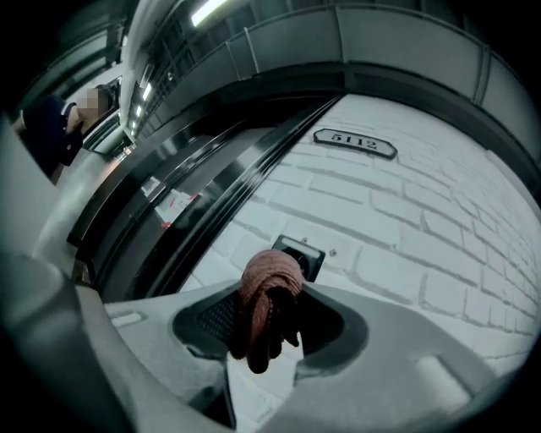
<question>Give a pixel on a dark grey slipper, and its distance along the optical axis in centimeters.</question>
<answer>not in the image</answer>
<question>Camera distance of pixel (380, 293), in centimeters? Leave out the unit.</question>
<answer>12.8</answer>
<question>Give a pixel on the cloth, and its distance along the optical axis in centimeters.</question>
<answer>(265, 298), 7.5 cm</answer>
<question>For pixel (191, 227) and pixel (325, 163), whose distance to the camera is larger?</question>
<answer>pixel (325, 163)</answer>
